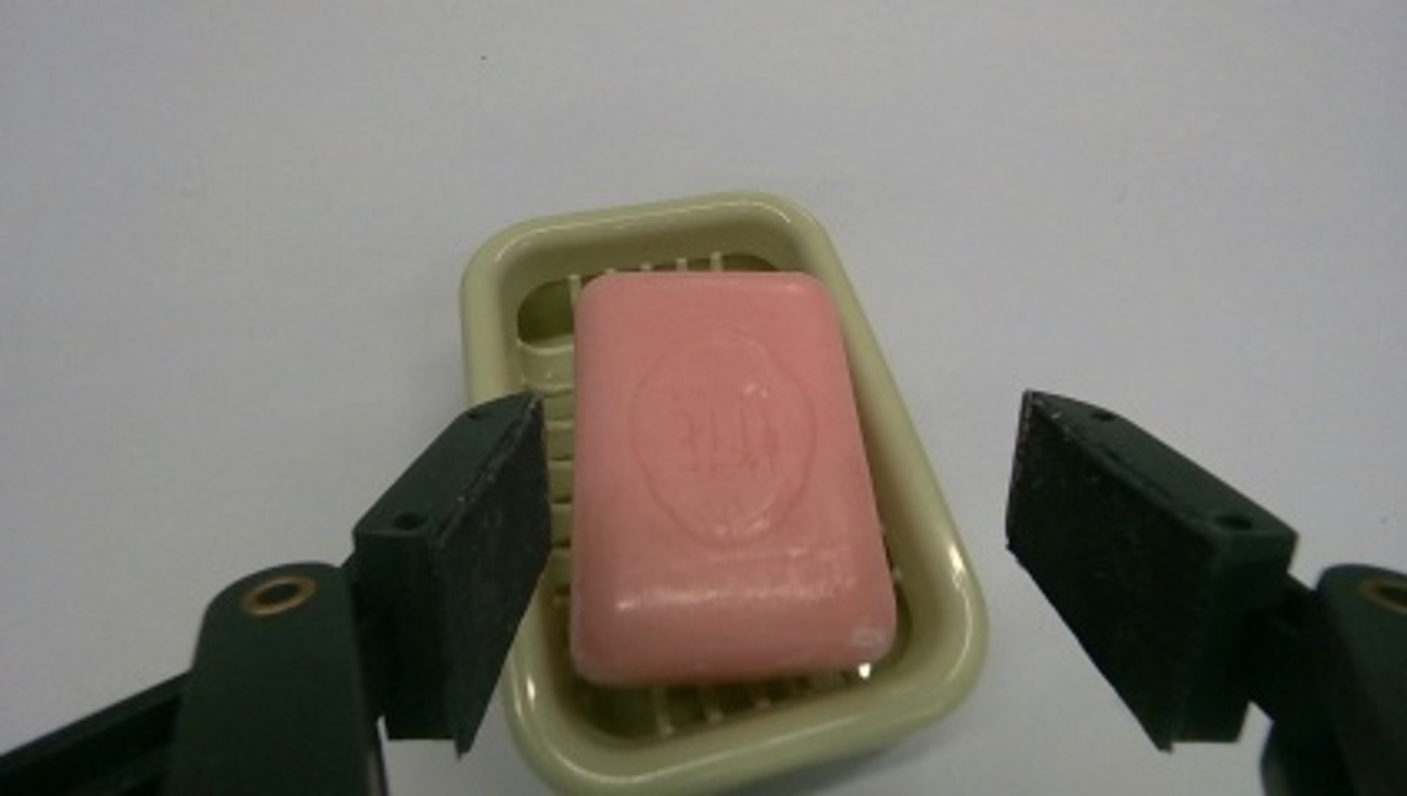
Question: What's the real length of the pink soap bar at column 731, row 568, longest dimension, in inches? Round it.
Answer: close to 3 inches

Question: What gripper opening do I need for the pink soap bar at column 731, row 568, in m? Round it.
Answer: 0.05 metres or so.

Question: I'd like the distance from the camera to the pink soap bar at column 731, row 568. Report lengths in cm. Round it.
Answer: The depth is 11 centimetres.

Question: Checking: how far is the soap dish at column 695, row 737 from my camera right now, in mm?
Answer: I'd estimate 115 millimetres.

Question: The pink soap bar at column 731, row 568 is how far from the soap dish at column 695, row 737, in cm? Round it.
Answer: About 3 centimetres, straight-line.

